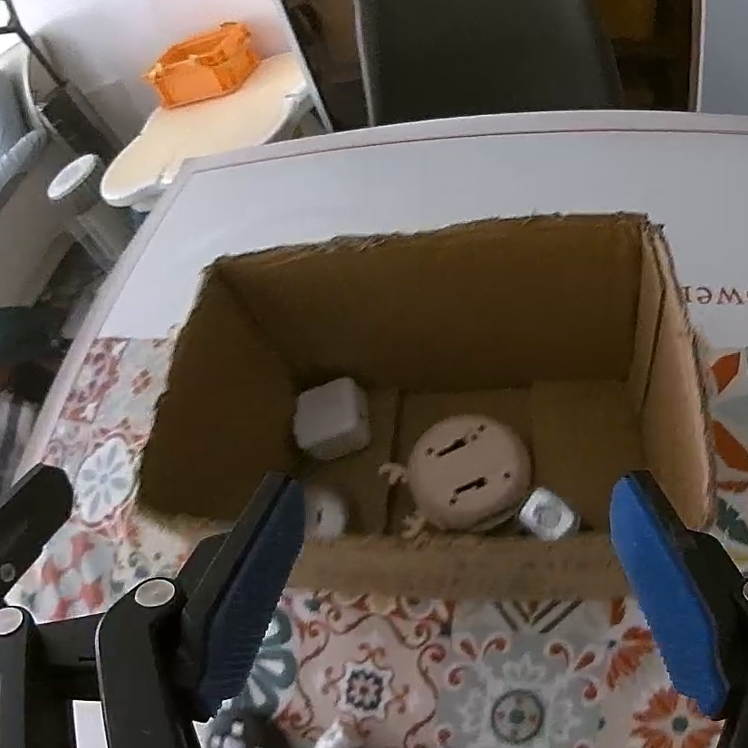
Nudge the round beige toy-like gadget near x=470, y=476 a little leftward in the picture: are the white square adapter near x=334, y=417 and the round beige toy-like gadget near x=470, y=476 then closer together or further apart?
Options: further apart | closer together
closer together
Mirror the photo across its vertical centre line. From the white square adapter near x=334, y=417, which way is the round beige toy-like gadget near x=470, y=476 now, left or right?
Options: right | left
left
